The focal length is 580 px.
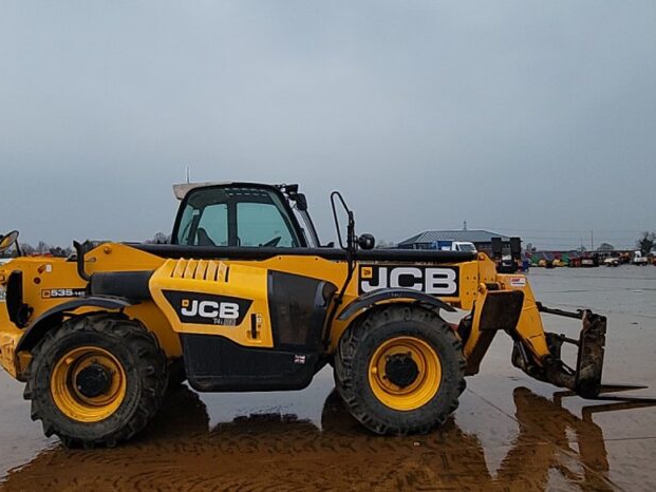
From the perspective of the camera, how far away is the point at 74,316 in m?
4.47

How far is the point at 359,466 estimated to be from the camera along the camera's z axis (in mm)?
3998

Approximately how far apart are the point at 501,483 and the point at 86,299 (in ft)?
10.6

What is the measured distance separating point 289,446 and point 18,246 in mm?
3015

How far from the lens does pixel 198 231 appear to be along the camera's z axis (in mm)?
5448

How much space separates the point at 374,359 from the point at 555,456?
144cm

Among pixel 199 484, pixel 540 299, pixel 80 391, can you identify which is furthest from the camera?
pixel 540 299

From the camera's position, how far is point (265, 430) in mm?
4846

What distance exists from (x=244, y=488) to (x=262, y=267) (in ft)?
5.91

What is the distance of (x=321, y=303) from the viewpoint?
15.0ft

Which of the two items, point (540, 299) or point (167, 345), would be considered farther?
point (540, 299)

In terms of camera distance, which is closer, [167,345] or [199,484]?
[199,484]

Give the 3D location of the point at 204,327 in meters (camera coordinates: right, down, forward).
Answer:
(-0.93, 0.62, 4.36)

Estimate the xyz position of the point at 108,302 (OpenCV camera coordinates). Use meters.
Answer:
(-1.68, 0.43, 4.38)

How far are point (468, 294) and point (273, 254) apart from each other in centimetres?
175

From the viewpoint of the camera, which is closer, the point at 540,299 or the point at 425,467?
the point at 425,467

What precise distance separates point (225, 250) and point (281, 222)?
749 millimetres

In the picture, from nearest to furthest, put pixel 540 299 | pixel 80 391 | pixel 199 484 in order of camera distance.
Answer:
pixel 199 484, pixel 80 391, pixel 540 299

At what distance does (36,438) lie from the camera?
4.63m

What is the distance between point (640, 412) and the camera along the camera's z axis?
5.30 meters

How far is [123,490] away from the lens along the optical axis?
11.9ft

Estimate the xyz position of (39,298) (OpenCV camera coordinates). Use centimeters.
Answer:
(-241, 44, 477)

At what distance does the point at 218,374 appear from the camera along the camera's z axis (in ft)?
14.5
